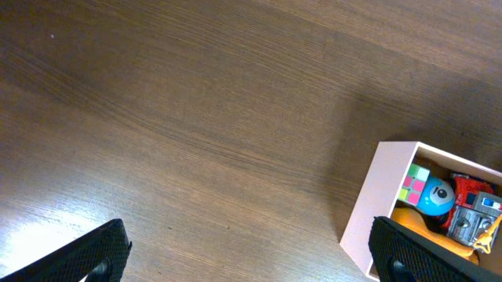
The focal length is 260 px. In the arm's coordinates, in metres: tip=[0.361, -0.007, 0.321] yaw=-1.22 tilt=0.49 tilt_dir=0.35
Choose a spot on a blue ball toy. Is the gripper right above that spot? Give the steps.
Blue ball toy: at (436, 202)
Where the gripper would land: (252, 167)
Error right in the image ≈ 0.271 m
Error up in the image ≈ -0.046 m
Image right, in the arm's axes = (cos(yaw), sin(yaw)) = (cos(-1.22), sin(-1.22)) = (0.344, -0.939)
Image up, in the arm's axes = (-sin(yaw), cos(yaw)) = (0.939, 0.344)
Move = error right × image right + error up × image up = 0.271 × (0.344, -0.939) + (-0.046) × (0.939, 0.344) = (0.050, -0.270) m
New position = tip + move = (0.361, -0.007) + (0.050, -0.270) = (0.411, -0.277) m
Length of the move = √(0.050² + (-0.270)²) = 0.275 m
Lined up (within 0.02 m)? 0.275 ≥ 0.02, so no
